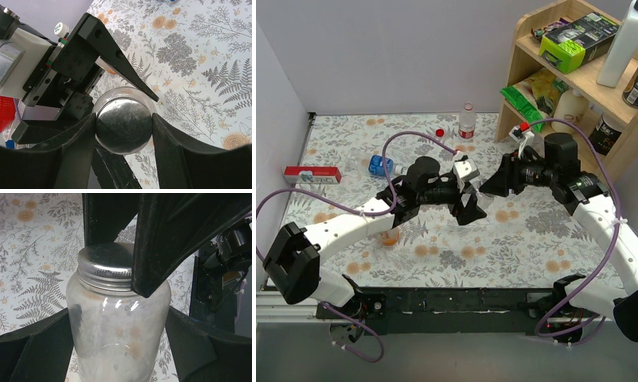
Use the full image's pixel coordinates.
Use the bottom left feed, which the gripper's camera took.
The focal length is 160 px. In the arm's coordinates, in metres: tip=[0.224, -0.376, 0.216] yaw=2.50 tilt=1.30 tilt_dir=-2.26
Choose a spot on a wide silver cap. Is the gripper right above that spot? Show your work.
Wide silver cap: pixel (106, 265)
Where the gripper would land: (121, 307)
Gap right in the picture: about -0.020 m
Gap up in the picture: about -0.004 m
Picture right, in the arm's axes = (cos(yaw), sin(yaw)) = (cos(2.50), sin(2.50)) = (-0.801, 0.598)
Picture up, in the arm's axes = (-sin(yaw), cos(yaw)) = (-0.598, -0.801)
Move = gap right * picture right + gap up * picture up = -0.020 * (-0.801, 0.598) + (-0.004) * (-0.598, -0.801) = (0.018, -0.009) m
Target = tip + move = (0.224, -0.376) + (0.018, -0.009) = (0.242, -0.385) m
Length of the move = sqrt(0.018^2 + (-0.009)^2) = 0.02012 m
Lined up (within 0.02 m)? 0.02012 >= 0.02, so no
